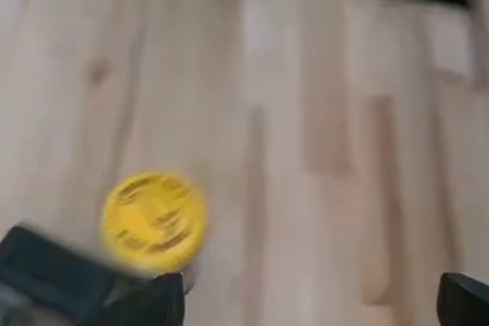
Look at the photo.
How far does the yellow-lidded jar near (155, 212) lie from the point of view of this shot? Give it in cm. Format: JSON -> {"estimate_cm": 21.1}
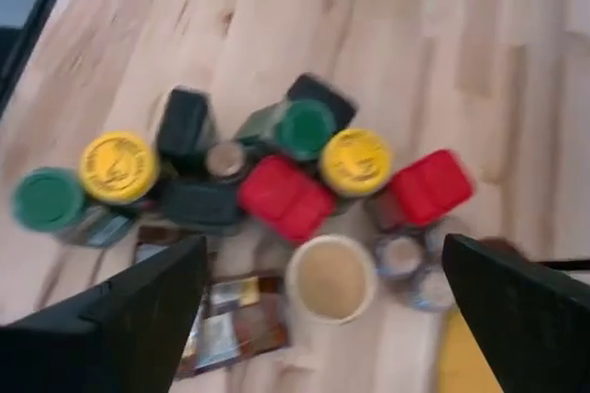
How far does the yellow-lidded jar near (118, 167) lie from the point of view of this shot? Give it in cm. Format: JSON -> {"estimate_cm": 24.0}
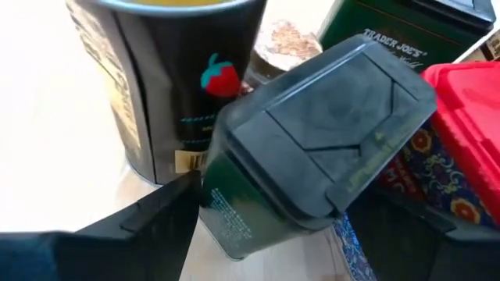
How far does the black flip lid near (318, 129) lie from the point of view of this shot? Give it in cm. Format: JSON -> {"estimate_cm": 6.1}
